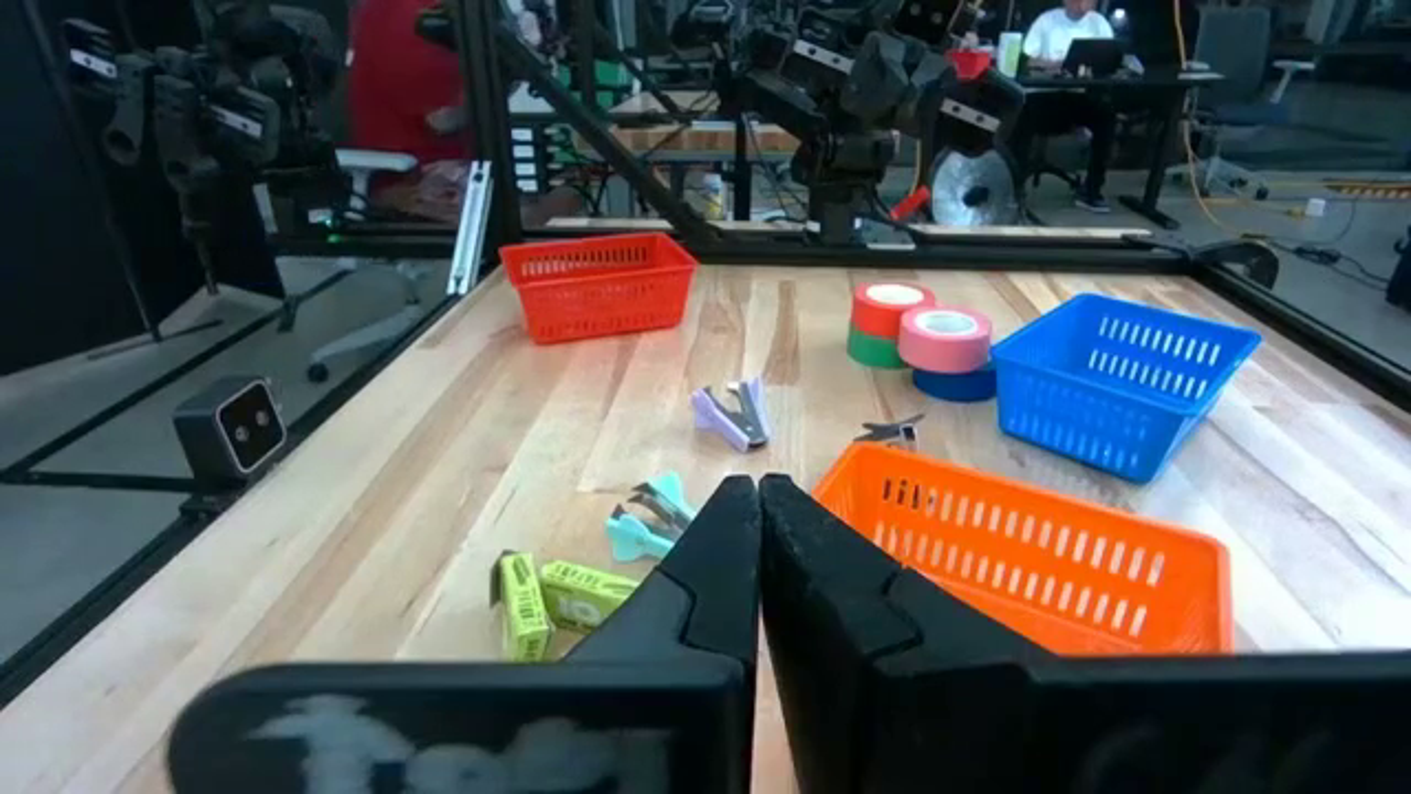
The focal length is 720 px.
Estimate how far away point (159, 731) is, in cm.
27.2
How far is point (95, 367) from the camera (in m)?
2.48
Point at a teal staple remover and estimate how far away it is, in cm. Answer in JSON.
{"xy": [644, 539], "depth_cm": 34.9}
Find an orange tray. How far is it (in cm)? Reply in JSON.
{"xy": [1099, 581], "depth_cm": 29.8}
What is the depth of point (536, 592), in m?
0.30
